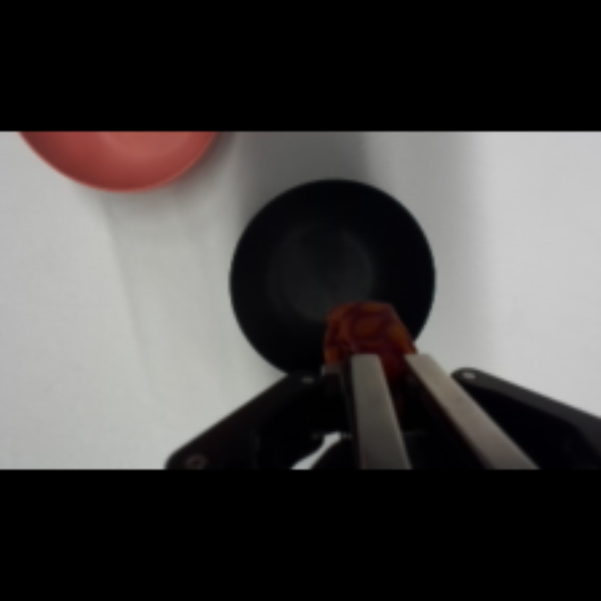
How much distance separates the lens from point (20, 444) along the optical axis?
1.158 feet

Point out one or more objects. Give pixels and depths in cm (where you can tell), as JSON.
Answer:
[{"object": "black bowl", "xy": [288, 269], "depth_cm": 32.8}, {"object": "red ball", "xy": [363, 328]}]

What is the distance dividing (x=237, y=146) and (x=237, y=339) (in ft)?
0.635

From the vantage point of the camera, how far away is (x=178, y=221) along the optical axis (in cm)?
32.3

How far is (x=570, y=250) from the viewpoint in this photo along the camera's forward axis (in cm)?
34.3

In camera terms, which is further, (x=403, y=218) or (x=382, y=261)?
(x=382, y=261)

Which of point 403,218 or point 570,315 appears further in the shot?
point 570,315

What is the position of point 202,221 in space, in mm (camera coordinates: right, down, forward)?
(-99, -83, 324)

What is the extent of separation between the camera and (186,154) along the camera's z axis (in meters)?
0.305

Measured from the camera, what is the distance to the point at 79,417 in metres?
0.351

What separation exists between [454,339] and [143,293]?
333 millimetres

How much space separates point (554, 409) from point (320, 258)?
0.840ft

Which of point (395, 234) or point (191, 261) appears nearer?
point (395, 234)

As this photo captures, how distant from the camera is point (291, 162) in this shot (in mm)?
318

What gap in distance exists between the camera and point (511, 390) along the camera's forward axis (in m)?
0.098

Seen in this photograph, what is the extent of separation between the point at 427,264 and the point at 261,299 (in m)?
0.154

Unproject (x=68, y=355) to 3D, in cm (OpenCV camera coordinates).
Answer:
(-24.4, 5.4, 34.0)

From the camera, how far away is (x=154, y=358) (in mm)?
344
